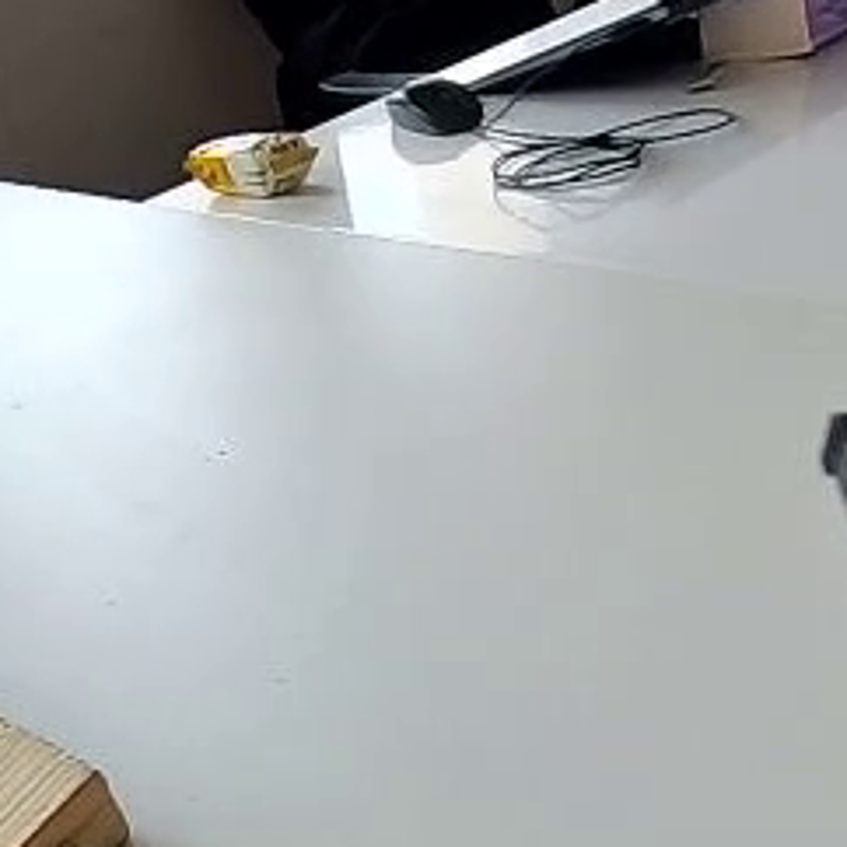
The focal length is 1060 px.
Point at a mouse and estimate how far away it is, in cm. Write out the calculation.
Position in the image: (432, 106)
Edges: (390, 106), (481, 106)
Size in pixels = 481 − 390 = 91 px
Real size ≈ 8.0 cm
Depth = focal length × real size ÷ size in pixels = 1060 × 8.0 ÷ 91 = 93.2 cm
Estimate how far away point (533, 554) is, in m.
0.38
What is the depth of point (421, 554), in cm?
39.4
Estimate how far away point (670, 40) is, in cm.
95.4
